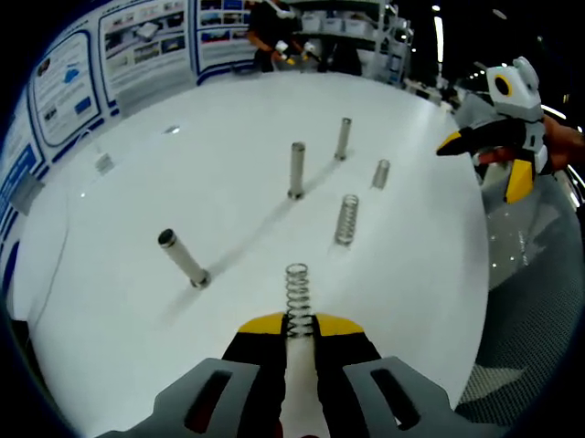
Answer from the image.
depth of the point at [179, 184]:
20 cm
the point at [373, 136] distance from viewpoint:
32 cm
nearer the camera, the point at [371, 224] or the point at [360, 62]:
the point at [371, 224]
true distance the point at [179, 184] to the point at [360, 62]:
243 cm
the point at [263, 159] range from camera:
24 cm
depth to the point at [457, 167]:
29 cm
